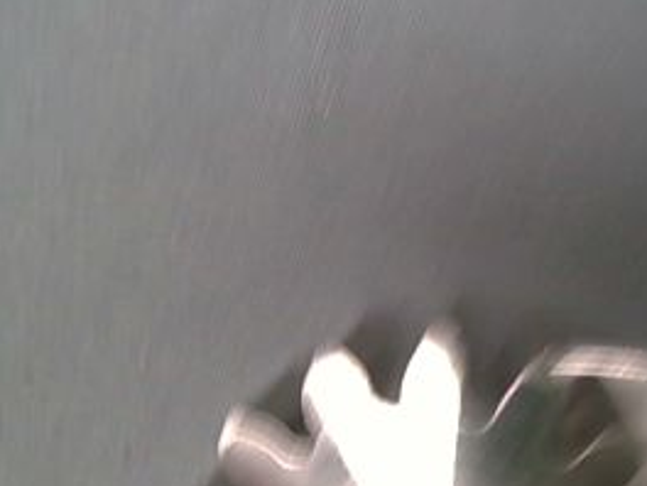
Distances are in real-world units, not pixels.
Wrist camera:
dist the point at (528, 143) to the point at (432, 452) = 6 centimeters
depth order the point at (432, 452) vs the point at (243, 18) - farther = The point at (243, 18)
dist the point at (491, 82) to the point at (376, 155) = 2 centimeters
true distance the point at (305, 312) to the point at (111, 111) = 4 centimeters
